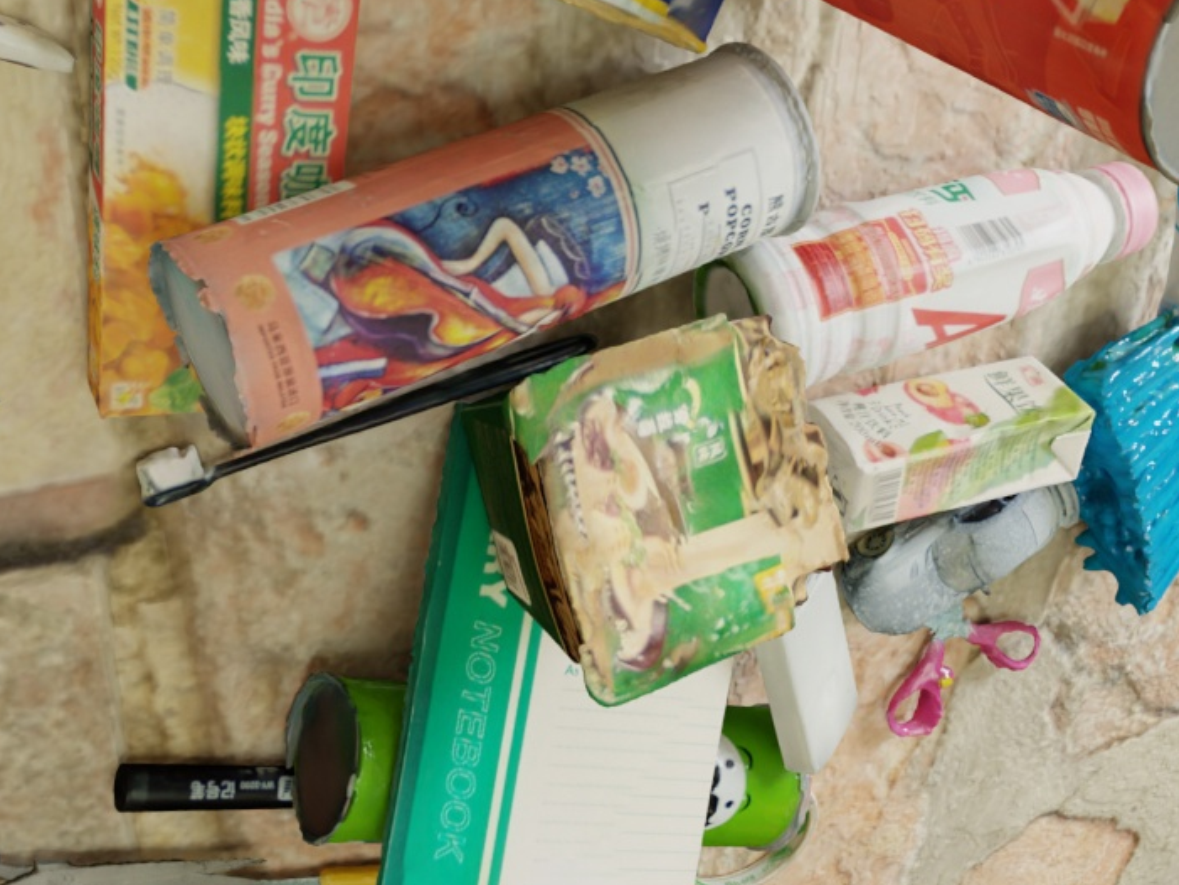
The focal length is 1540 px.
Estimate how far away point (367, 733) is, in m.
0.651
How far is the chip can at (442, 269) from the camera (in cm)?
50.5
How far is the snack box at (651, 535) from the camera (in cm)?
56.9
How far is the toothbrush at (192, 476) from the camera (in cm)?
57.7
